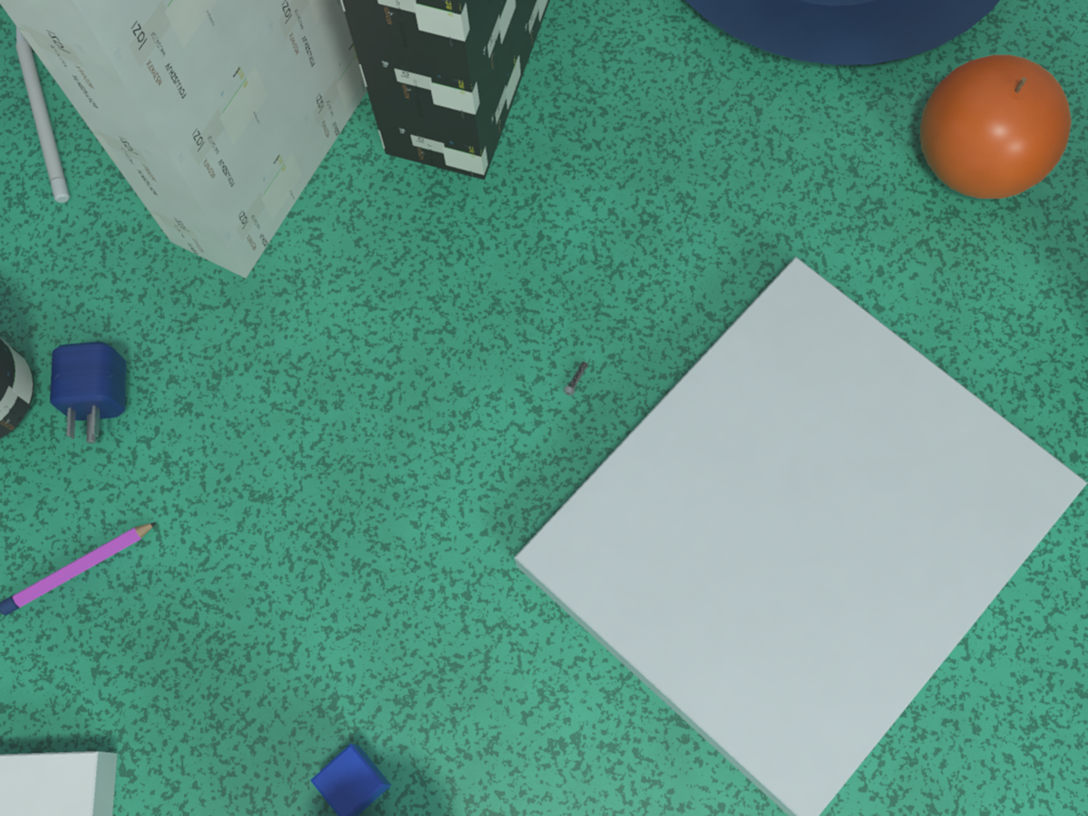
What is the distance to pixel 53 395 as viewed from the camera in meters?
0.610

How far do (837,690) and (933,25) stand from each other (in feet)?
1.272

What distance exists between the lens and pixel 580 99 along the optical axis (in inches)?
27.39

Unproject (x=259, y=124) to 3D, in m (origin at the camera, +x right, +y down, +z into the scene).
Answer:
(-0.144, -0.143, 0.601)

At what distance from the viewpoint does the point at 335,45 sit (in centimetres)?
63.9

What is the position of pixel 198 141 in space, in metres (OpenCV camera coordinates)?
(-0.162, -0.124, 0.555)

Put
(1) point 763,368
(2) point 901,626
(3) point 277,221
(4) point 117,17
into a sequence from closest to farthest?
(4) point 117,17, (2) point 901,626, (1) point 763,368, (3) point 277,221

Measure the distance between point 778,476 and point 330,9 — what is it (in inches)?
13.09

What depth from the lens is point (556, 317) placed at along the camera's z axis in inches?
25.67

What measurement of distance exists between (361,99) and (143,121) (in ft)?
0.667

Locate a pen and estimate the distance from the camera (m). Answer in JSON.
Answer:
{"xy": [42, 119], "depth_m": 0.691}

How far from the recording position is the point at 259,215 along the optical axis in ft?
2.116

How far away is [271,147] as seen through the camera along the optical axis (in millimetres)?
623

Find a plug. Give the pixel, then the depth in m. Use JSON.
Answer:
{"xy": [88, 384], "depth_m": 0.610}

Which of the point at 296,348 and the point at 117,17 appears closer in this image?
the point at 117,17

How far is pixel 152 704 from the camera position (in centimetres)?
59.1

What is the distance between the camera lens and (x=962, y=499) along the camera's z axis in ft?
1.933

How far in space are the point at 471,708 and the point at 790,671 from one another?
0.157m

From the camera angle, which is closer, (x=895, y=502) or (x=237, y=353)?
(x=895, y=502)
